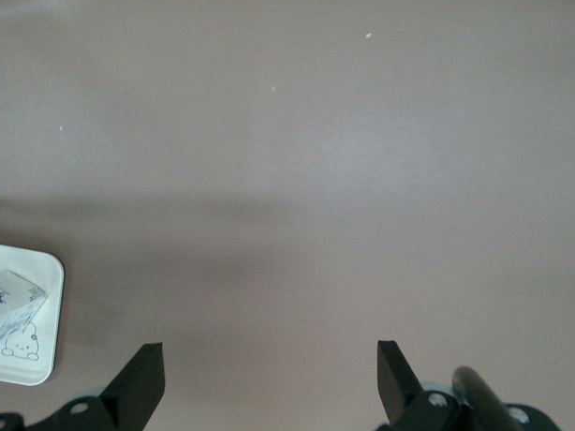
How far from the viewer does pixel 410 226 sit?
1.757 feet

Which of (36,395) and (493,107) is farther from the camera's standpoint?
(36,395)

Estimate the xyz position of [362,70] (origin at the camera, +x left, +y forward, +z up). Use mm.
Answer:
(-108, 516, 208)

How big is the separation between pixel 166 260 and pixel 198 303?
0.081 meters

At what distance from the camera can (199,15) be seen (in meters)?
0.519

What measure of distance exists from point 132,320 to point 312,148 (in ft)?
1.266

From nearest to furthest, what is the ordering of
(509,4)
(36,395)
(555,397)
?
(509,4) → (555,397) → (36,395)

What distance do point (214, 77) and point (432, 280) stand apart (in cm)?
44.1

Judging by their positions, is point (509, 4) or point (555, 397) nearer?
point (509, 4)

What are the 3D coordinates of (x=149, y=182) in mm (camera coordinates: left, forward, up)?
(207, 547, 50)

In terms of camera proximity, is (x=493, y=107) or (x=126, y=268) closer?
(x=493, y=107)

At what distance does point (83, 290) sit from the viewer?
56.9 centimetres

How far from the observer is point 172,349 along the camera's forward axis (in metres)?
0.571

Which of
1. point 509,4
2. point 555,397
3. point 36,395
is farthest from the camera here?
point 36,395

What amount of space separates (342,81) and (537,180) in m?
0.320

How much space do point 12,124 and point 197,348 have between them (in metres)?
0.440

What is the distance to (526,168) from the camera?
0.519 metres

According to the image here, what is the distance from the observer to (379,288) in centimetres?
54.7

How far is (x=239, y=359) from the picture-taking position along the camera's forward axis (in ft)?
1.862

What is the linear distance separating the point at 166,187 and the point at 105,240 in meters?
0.127

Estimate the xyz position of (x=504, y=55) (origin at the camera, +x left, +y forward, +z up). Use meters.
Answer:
(-0.309, 0.505, 0.227)

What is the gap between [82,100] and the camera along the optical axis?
0.539m

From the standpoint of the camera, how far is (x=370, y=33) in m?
0.511
